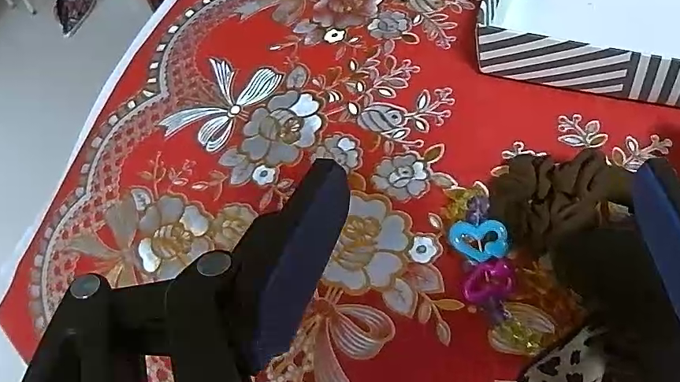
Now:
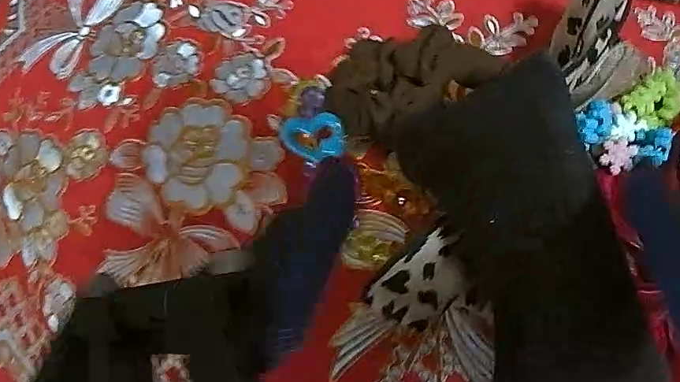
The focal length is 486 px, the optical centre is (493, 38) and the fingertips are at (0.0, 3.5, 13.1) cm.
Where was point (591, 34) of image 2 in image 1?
out of view
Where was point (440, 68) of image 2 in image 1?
[595, 188]
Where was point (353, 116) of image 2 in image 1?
[515, 225]
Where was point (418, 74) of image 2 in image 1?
[576, 192]
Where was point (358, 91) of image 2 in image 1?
[520, 203]
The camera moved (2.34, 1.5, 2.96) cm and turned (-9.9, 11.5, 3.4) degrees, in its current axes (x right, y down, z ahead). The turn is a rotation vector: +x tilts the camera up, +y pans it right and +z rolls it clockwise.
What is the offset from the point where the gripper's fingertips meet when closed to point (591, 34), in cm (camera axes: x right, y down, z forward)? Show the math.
Same point in image 1: out of view, so can't triangulate
Depth: about 16.9 cm
Right of the camera = (x - centre x) * depth / focal length = (591 - 493) * 16.9 / 486 = 3.4 cm
Down from the camera = (y - centre y) * depth / focal length = (34 - 38) * 16.9 / 486 = -0.1 cm
Offset = (right, down, depth) - fingertips = (3.4, -0.1, 16.9) - (0.0, 3.5, 13.1) = (3.4, -3.6, 3.8) cm
If I closed now, would that point be between the fingertips? no
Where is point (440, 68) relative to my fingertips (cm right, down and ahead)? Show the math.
Same point in image 1: (595, 188)
Lens distortion: too large to triangulate
Depth: about 17.3 cm
Right of the camera = (x - centre x) * depth / focal length = (440 - 493) * 17.3 / 486 = -1.9 cm
Down from the camera = (y - centre y) * depth / focal length = (68 - 38) * 17.3 / 486 = 1.1 cm
Offset = (right, down, depth) - fingertips = (-1.9, 1.1, 17.3) - (0.0, 3.5, 13.1) = (-1.9, -2.4, 4.2) cm
If I closed now, would that point be between the fingertips? no
